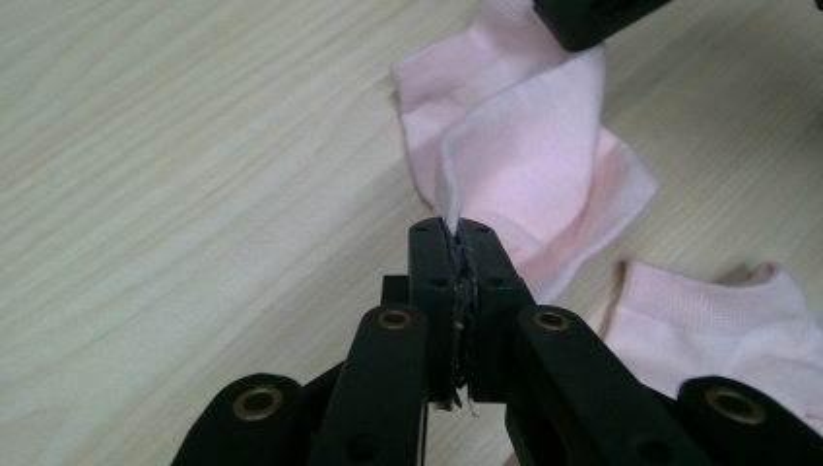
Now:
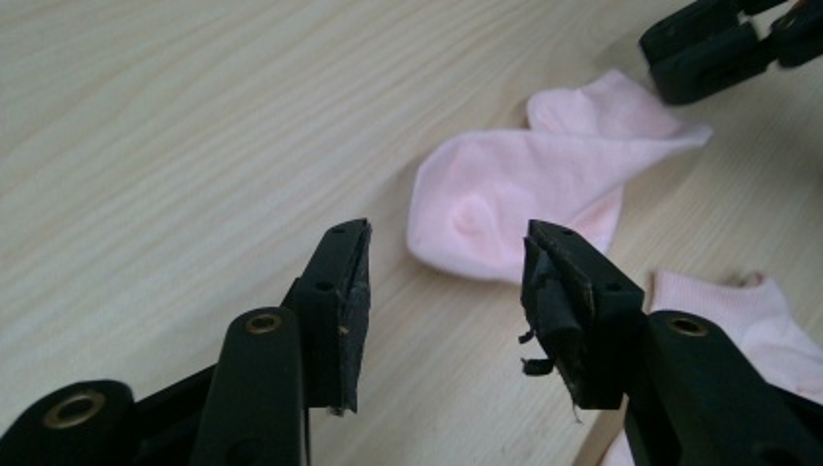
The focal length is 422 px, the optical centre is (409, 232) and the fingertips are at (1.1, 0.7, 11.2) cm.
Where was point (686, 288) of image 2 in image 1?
[661, 284]
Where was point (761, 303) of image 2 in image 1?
[766, 305]
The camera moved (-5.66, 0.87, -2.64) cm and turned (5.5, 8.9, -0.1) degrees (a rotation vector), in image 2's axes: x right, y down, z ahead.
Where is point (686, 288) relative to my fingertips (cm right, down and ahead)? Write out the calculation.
Match in image 1: (661, 284)
Lens distortion: small
Without the rotation = (661, 284) rotated by (-5.5, -8.9, 0.1) degrees = (582, 321)
Parallax in x = 582 - 686 = -104 px
Pixels from centre = 582 - 409 = 173 px
Depth = (focal length · move right - pixels from centre · move ahead) / parallax = (422 · (-5.66) - 173 · (-2.64)) / (-104) = (-2388.52 - (-456.72)) / (-104) = -1931.8 / (-104) = 18.6 cm
Right of the camera = (x - centre x) · depth / focal length = (686 - 409) · 18.6 / 422 = 12.2 cm
Down from the camera = (y - centre y) · depth / focal length = (288 - 232) · 18.6 / 422 = 2.5 cm
From the fingertips = (right, down, depth) - fingertips = (12.2, 2.5, 18.6) - (1.1, 0.7, 11.2) = (11.1, 1.8, 7.4) cm
Between the fingers? no
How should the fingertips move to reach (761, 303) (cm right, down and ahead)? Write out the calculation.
Match in image 1: (766, 305)
Lens distortion: small
Without the rotation = (766, 305) rotated by (-5.5, -8.9, 0.1) degrees = (671, 338)
Parallax in x = 671 - 761 = -90 px
Pixels from centre = 671 - 409 = 262 px
Depth = (focal length · move right - pixels from centre · move ahead) / parallax = (422 · (-5.66) - 262 · (-2.64)) / (-90) = (-2388.52 - (-691.68)) / (-90) = -1696.84 / (-90) = 18.9 cm
Right of the camera ≈ 16.0 cm
Down from the camera ≈ 3.3 cm
From the fingertips = (right, down, depth) - fingertips = (16.0, 3.3, 18.9) - (1.1, 0.7, 11.2) = (14.9, 2.6, 7.7) cm
Between the fingers? no
